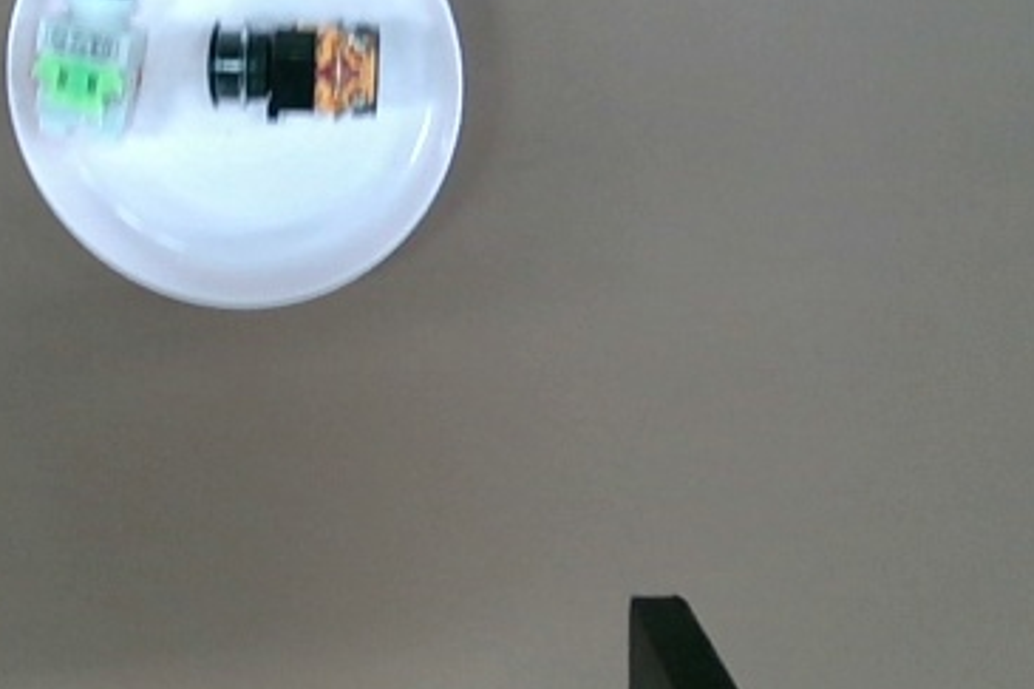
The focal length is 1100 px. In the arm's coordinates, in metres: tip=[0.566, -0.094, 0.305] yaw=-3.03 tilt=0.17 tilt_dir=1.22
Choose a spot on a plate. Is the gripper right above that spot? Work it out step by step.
Plate: pixel (236, 208)
Where the gripper would land: (397, 170)
Offset right in the image ≈ -0.069 m
Offset up in the image ≈ -0.018 m
Image right, in the arm's axes = (cos(yaw), sin(yaw)) = (cos(-3.03), sin(-3.03)) = (-0.994, -0.111)
Image up, in the arm's axes = (-sin(yaw), cos(yaw)) = (0.111, -0.994)
Move = offset right × image right + offset up × image up = -0.069 × (-0.994, -0.111) + (-0.018) × (0.111, -0.994) = (0.067, 0.026) m
New position = tip + move = (0.566, -0.094) + (0.067, 0.026) = (0.633, -0.068) m
Distance to move = √(0.067² + 0.026²) = 0.072 m
Lined up (within 0.02 m)? 0.072 ≥ 0.02, so no
